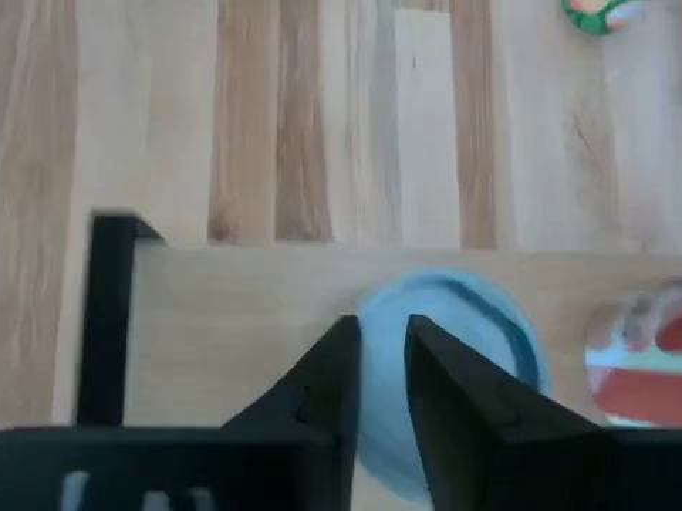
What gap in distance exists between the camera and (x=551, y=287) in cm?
17.9

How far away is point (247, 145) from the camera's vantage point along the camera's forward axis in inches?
12.68

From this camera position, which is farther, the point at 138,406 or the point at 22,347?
the point at 22,347

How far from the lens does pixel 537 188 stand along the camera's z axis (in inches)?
13.78

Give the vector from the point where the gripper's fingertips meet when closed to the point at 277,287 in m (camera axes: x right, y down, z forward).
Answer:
(-0.031, -0.008, 0.053)

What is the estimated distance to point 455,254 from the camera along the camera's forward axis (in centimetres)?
17.6

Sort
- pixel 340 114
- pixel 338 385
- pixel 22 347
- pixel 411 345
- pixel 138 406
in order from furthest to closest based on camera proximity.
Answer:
pixel 340 114 → pixel 22 347 → pixel 138 406 → pixel 411 345 → pixel 338 385

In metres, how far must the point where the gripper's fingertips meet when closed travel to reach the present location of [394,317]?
0.027

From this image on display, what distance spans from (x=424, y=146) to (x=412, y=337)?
0.271 m

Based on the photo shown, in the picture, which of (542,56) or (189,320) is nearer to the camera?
(189,320)

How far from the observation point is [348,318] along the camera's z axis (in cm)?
10.2

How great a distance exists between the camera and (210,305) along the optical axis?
15.7 cm

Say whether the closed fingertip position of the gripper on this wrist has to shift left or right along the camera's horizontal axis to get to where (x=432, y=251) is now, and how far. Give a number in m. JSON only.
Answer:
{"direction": "right", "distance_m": 0.026}

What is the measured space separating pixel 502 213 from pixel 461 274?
0.224m

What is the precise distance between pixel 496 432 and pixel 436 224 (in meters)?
0.282

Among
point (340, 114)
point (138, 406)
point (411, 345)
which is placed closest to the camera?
point (411, 345)

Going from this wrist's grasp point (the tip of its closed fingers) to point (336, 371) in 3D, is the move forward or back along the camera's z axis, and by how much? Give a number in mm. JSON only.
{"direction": "back", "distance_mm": 36}

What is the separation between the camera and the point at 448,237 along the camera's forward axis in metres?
0.331

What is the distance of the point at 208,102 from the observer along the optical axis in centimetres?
32.4

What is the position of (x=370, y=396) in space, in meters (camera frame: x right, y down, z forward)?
(0.008, 0.040, 0.129)

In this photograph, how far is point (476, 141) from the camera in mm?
350

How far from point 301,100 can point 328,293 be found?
0.214 metres

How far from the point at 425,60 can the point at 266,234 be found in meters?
0.185

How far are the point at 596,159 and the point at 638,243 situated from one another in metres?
0.073

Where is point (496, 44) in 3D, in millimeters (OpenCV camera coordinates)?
(125, -169, 369)

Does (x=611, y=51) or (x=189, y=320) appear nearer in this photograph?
(x=189, y=320)

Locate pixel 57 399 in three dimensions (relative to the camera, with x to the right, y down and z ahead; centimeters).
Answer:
(-17.2, 8.8, 27.3)
